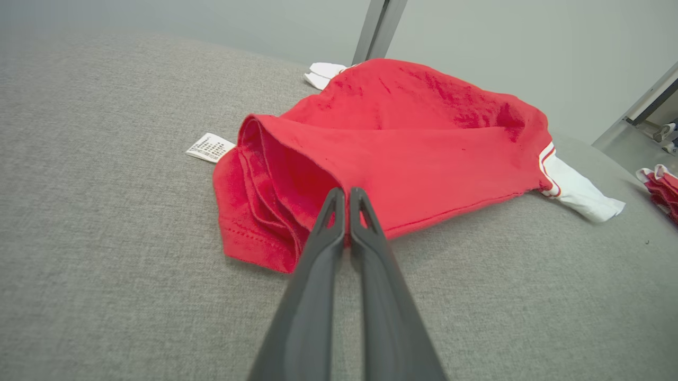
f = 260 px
Q1. How far is the spot at pixel (x=373, y=49) from the spot at pixel (x=192, y=59), in cm? Roughly is fine.
A1. 48 centimeters

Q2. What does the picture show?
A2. A gripper's two dark fingers reach toward a crumpled red cloth item with white parts lying on a grey fabric-like surface.

Q3. Distance from the spot at pixel (x=622, y=92) to the red hem at (x=254, y=238), in cm? Roughly is fine.
A3. 125 centimeters

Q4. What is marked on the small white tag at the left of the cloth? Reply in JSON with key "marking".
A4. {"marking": "small printed text"}

